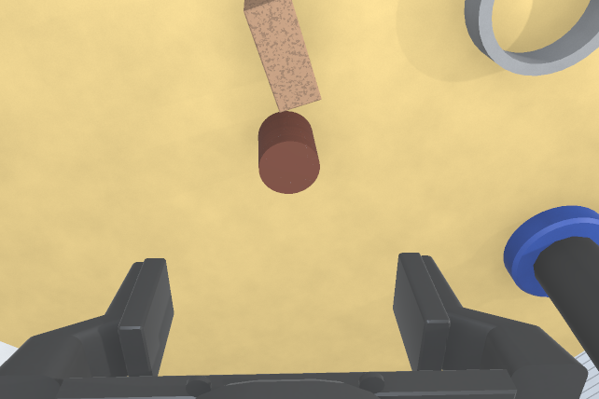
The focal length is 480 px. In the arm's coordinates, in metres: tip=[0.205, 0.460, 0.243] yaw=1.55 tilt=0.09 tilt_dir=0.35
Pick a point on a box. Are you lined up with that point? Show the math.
Box: pixel (280, 44)
Where the gripper would land: (266, 55)
Offset right in the image: about 0.007 m
Offset up in the image: about 0.025 m
Image right, in the arm's axes = (cos(yaw), sin(yaw)) = (cos(1.55), sin(1.55)) = (0.021, 1.000)
Image up, in the arm's axes = (-sin(yaw), cos(yaw)) = (-1.000, 0.021)
Move = offset right * image right + offset up * image up = 0.007 * (0.021, 1.000) + 0.025 * (-1.000, 0.021) = (-0.025, 0.008) m
New position = tip + move = (0.205, 0.460) + (-0.025, 0.008) = (0.180, 0.468) m
Length of the move = sqrt((-0.025)^2 + 0.008^2) = 0.026 m
Lined up (within 0.02 m)? 0.026 >= 0.02, so no
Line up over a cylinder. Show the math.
Cylinder: pixel (287, 153)
Where the gripper would land: (266, 55)
Offset right in the image: about 0.011 m
Offset up in the image: about -0.051 m
Image right, in the arm's axes = (cos(yaw), sin(yaw)) = (cos(1.55), sin(1.55)) = (0.021, 1.000)
Image up, in the arm's axes = (-sin(yaw), cos(yaw)) = (-1.000, 0.021)
Move = offset right * image right + offset up * image up = 0.011 * (0.021, 1.000) + (-0.051) * (-1.000, 0.021) = (0.051, 0.010) m
New position = tip + move = (0.205, 0.460) + (0.051, 0.010) = (0.256, 0.470) m
Length of the move = sqrt(0.051^2 + 0.010^2) = 0.052 m
Already lined up (within 0.02 m)? 0.052 >= 0.02, so no
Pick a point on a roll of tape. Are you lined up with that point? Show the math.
Roll of tape: pixel (575, 39)
Where the gripper would land: (266, 55)
Offset right in the image: about 0.204 m
Offset up in the image: about 0.006 m
Image right, in the arm's axes = (cos(yaw), sin(yaw)) = (cos(1.55), sin(1.55)) = (0.021, 1.000)
Image up, in the arm's axes = (-sin(yaw), cos(yaw)) = (-1.000, 0.021)
Move = offset right * image right + offset up * image up = 0.204 * (0.021, 1.000) + 0.006 * (-1.000, 0.021) = (-0.002, 0.204) m
New position = tip + move = (0.205, 0.460) + (-0.002, 0.204) = (0.203, 0.664) m
Length of the move = sqrt((-0.002)^2 + 0.204^2) = 0.204 m
Lined up (within 0.02 m)? 0.204 >= 0.02, so no
